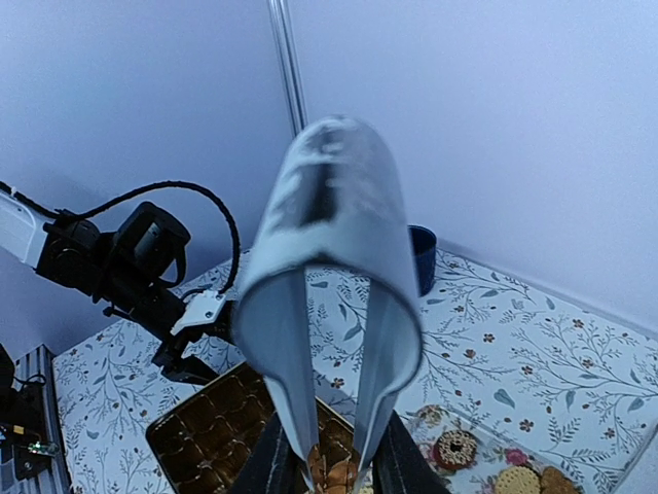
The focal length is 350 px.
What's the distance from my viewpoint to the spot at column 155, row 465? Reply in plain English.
32.9 cm from the camera.
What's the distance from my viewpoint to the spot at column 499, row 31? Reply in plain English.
38.6 cm from the camera.
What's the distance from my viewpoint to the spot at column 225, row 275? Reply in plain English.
66.8 cm from the camera.
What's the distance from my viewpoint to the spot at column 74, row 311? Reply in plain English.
57.0 cm from the camera.
